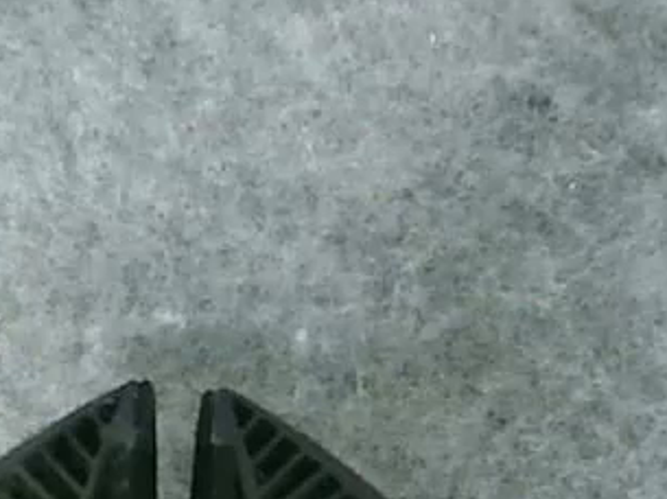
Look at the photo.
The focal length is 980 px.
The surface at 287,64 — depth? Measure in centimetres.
approx. 14.5 centimetres
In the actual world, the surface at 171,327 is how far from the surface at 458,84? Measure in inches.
approx. 2.2 inches
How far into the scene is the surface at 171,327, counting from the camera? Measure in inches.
approx. 5.5 inches
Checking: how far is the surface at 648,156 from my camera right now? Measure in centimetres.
approx. 15.4 centimetres
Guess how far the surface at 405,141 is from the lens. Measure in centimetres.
approx. 14.7 centimetres
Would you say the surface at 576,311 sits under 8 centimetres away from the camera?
nope
